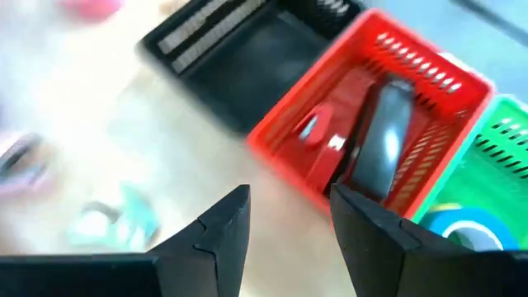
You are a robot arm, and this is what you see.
To line up with the green slotted plastic basket @ column 499, row 157, should the gripper slide right or left?
right
Keeping the black plastic tray @ column 223, row 49 where it is, which way must the red slotted plastic basket @ column 429, row 70 be moved to reach it, right or left?
left
Quick check: if the gripper pushes 30 cm straight ahead, do the fingertips go beyond the black plastic tray @ column 223, row 49?
yes
Is a 5 cm forward movement of the gripper going to overshoot the red slotted plastic basket @ column 429, row 70 with the fingertips?
no
On screen, is the green slotted plastic basket @ column 499, row 157 positioned down or up compared with the black plastic tray @ column 223, row 49?
down
